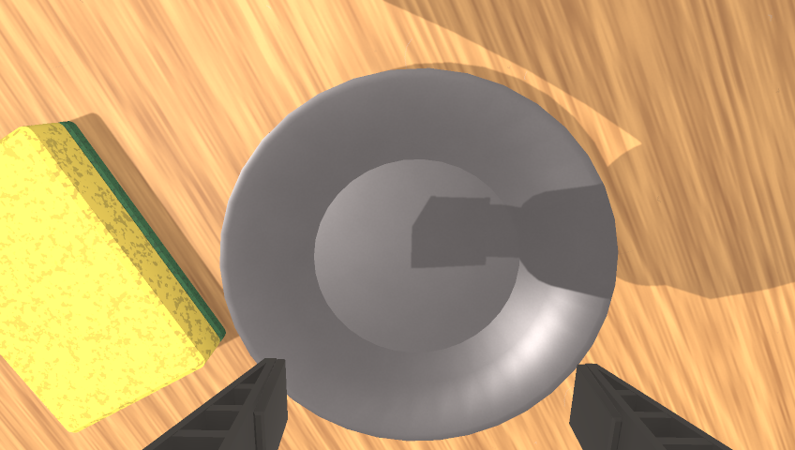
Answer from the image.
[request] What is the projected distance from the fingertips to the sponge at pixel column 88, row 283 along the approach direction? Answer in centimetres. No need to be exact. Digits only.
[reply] 6
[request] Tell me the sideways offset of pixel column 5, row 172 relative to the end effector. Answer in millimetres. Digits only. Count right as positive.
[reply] -141
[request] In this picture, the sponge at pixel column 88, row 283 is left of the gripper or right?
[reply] left
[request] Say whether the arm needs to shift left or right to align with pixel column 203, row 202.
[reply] left
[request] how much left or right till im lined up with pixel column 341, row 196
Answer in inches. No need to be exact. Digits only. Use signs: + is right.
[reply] -1
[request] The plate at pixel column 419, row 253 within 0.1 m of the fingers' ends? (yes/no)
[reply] Yes.
